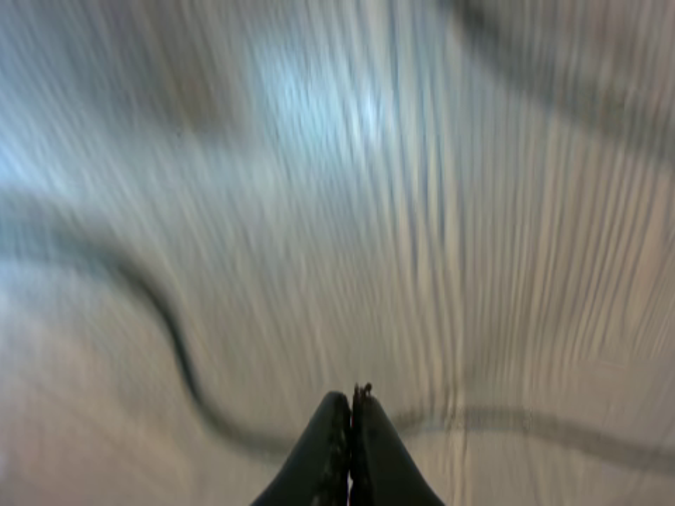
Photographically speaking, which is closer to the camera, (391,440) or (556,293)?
(391,440)

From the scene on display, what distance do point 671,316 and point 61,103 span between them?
357 mm

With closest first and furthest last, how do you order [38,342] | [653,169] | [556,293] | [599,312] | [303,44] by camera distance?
1. [303,44]
2. [38,342]
3. [653,169]
4. [556,293]
5. [599,312]

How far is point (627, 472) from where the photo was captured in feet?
1.607

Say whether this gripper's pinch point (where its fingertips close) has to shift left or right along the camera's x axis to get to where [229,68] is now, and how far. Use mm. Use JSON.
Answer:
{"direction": "left", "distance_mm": 34}

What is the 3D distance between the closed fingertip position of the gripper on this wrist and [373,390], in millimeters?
171

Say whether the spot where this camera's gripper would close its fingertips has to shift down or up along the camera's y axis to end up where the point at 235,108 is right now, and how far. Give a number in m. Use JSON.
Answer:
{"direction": "up", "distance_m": 0.079}

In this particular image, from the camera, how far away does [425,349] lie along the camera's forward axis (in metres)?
0.248

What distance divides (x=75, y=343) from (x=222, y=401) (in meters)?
0.077

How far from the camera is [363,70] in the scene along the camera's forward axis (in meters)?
0.145

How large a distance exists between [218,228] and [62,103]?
6.1 cm

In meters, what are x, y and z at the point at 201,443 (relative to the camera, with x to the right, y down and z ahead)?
(-0.074, 0.104, 0.252)

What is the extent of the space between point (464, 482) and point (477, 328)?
0.687 ft

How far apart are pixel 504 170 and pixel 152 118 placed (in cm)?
13.2

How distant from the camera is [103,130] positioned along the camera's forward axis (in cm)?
13.8

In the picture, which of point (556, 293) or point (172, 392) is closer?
point (172, 392)

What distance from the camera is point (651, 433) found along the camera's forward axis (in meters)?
0.432

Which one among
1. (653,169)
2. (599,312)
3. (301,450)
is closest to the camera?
(301,450)

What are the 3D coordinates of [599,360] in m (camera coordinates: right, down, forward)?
(0.182, 0.075, 0.308)

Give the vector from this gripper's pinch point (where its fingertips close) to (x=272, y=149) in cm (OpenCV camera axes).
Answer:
(-2.5, -6.9, 5.9)

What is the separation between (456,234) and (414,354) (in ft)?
0.268

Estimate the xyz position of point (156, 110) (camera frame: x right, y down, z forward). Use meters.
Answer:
(-0.054, -0.043, 0.138)

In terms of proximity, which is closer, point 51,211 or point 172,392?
point 51,211

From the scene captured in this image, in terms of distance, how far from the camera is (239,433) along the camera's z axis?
25.4cm

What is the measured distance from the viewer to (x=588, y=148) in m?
0.188

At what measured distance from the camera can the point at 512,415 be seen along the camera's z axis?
12.86 inches

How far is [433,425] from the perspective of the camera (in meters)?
0.305
